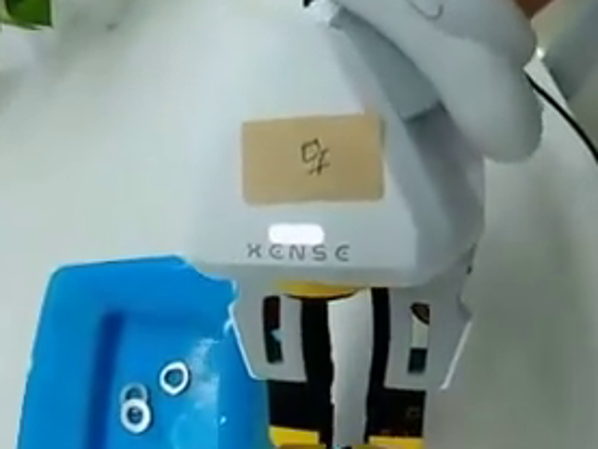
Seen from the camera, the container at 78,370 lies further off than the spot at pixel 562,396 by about 39 millimetres.
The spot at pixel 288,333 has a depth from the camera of 165 millimetres.
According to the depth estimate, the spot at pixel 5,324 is 291 millimetres from the camera.
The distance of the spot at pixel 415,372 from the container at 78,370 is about 197 millimetres.
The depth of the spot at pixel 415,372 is 156 millimetres.
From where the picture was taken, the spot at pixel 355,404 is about 224 millimetres away.
